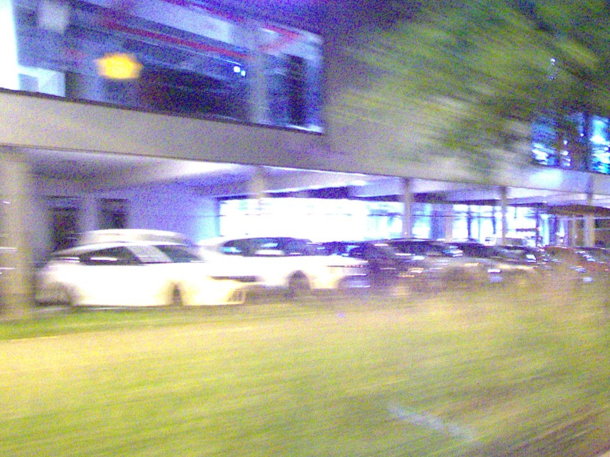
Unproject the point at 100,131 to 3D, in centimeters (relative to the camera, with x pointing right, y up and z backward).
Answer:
(-447, 205, -1238)

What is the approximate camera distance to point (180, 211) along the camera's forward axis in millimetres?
27851

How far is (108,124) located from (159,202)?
14.9 metres

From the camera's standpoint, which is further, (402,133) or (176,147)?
(176,147)

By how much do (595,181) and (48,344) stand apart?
26445mm

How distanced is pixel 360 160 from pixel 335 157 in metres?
1.00

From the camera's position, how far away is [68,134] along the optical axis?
12022mm

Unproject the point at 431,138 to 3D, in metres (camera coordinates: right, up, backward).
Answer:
(1.38, 0.95, -5.83)

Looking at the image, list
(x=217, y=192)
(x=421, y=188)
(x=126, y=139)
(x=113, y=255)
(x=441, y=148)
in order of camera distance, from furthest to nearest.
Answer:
(x=217, y=192)
(x=421, y=188)
(x=126, y=139)
(x=113, y=255)
(x=441, y=148)

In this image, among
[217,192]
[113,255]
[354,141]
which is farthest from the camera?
[217,192]

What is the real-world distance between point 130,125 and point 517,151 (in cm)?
938

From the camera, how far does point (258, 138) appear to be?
48.4 ft

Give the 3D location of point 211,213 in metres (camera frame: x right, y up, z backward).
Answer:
(-4.88, 0.75, -29.05)

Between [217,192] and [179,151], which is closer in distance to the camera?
[179,151]

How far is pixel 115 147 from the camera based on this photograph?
1256 centimetres

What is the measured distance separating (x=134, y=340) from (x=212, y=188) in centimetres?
2107

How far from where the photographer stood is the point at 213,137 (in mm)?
13954

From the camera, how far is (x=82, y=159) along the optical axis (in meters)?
18.1

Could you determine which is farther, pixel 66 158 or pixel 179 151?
pixel 66 158

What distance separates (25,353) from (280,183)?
17898mm

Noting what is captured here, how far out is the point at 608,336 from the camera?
5.23 metres

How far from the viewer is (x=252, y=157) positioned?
47.9 ft

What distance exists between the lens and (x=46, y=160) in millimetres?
18329
